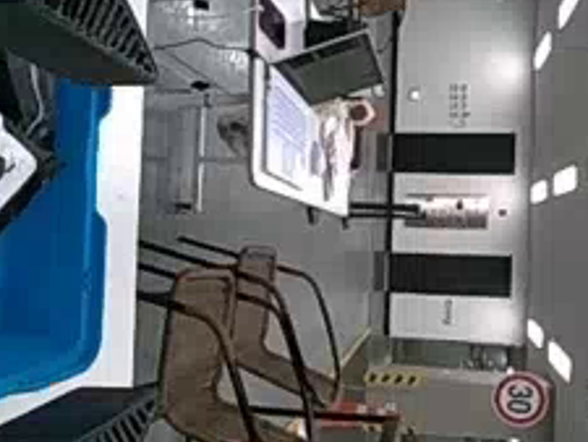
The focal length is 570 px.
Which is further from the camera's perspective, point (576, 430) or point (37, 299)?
point (576, 430)

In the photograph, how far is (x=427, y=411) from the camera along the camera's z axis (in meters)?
7.81

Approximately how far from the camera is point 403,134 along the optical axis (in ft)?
26.80

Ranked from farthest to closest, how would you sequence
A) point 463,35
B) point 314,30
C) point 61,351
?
point 463,35, point 314,30, point 61,351

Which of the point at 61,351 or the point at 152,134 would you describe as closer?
the point at 61,351

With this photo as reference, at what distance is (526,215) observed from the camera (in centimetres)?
793.4

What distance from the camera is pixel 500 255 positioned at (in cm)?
808.9

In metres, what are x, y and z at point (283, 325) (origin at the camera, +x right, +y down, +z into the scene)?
(-0.027, 0.336, 1.831)

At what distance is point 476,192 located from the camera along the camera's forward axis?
316.88 inches

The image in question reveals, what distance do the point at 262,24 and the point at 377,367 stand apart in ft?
24.71

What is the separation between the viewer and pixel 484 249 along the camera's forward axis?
8126mm

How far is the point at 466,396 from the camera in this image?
303.29 inches

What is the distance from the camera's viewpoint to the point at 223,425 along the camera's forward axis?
1.61 metres

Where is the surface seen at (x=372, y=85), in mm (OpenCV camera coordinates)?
(220, -374, 1553)

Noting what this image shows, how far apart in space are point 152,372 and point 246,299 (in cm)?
65.0

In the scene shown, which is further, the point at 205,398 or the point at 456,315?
the point at 456,315

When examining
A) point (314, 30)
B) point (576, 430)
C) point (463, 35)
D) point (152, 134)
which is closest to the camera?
point (314, 30)

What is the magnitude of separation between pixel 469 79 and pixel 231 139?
22.914 ft

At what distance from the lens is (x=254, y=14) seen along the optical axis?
1.23 metres

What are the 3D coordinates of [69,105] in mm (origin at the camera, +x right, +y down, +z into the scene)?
(-174, -90, 471)

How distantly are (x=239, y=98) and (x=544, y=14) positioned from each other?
764.6 centimetres

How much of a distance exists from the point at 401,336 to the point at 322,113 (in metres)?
7.21

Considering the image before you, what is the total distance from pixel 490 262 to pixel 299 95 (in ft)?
23.91
